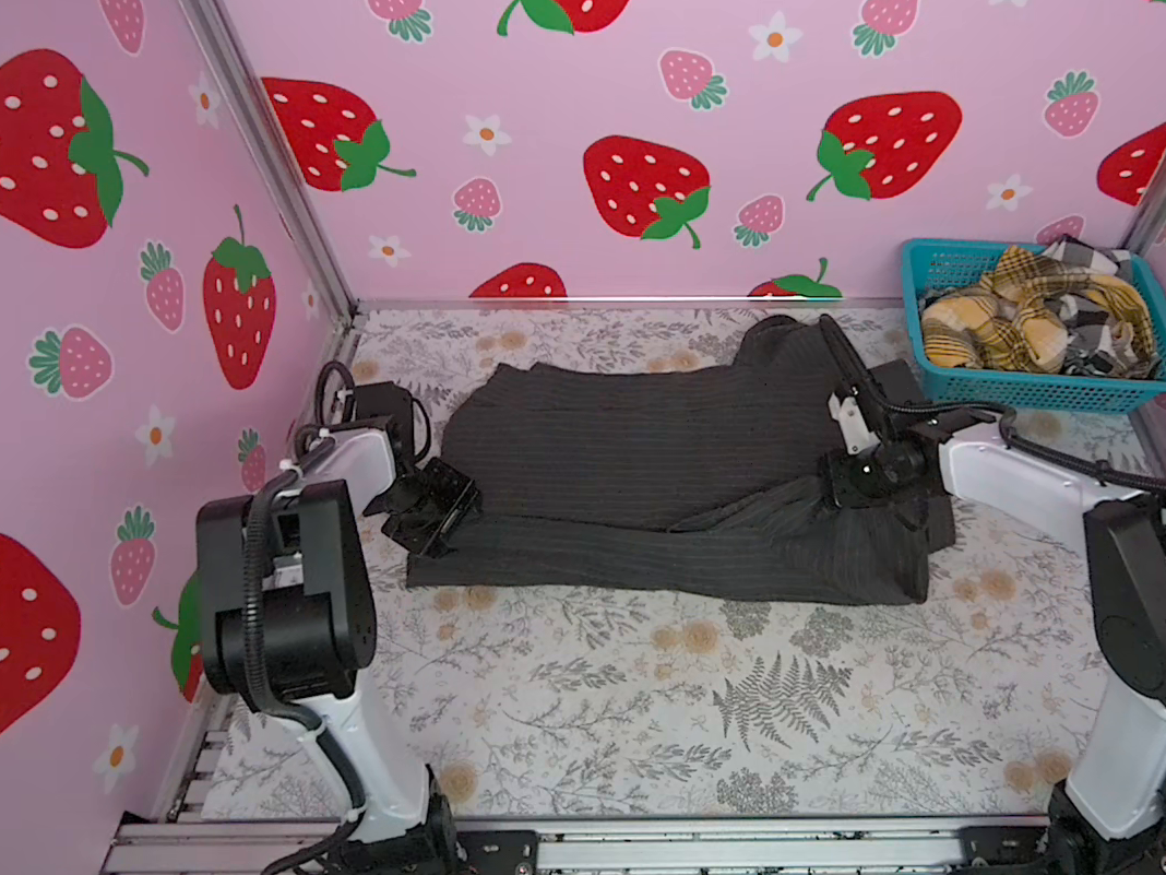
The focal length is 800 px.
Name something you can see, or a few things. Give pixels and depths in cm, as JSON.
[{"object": "grey white shirt in basket", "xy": [1094, 344], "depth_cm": 100.7}, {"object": "yellow plaid shirt in basket", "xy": [1001, 322], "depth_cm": 107.3}]
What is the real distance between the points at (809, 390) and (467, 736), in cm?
61.0
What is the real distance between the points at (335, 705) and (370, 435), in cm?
24.1
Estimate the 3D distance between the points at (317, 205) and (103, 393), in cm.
45.2
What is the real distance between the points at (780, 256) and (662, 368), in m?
0.249
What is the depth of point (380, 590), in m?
0.941
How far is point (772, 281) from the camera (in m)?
1.239
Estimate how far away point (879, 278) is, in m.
1.235
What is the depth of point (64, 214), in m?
0.707
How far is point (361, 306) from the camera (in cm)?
126.0
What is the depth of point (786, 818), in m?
0.789
